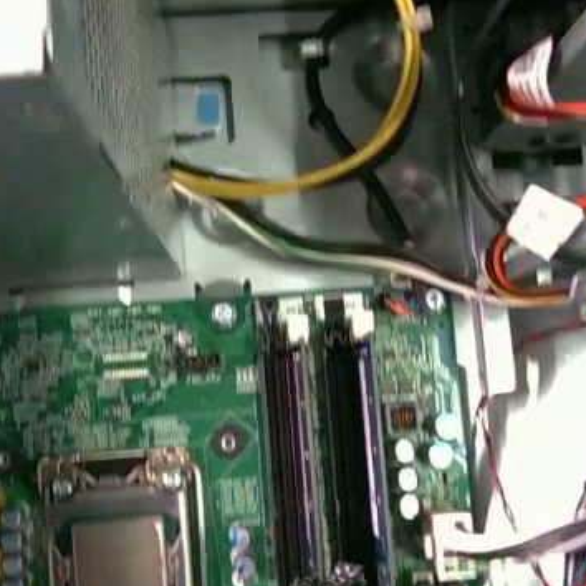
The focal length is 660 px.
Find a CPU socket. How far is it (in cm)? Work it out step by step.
Pixel: (116, 532)
Edge pixels: (48, 564), (190, 556)
Apparent span = sqrt((190 - 48)^2 + (564 - 556)^2) = 142 px
Actual span: about 4.6 cm
Distance = focal length * actual span / apparent span = 660 * 4.6 / 142 = 21.4 cm
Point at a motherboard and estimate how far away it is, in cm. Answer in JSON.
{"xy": [17, 505], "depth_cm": 21.4}
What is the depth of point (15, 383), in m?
0.22
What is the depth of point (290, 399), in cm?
21.8
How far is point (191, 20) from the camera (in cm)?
24.4
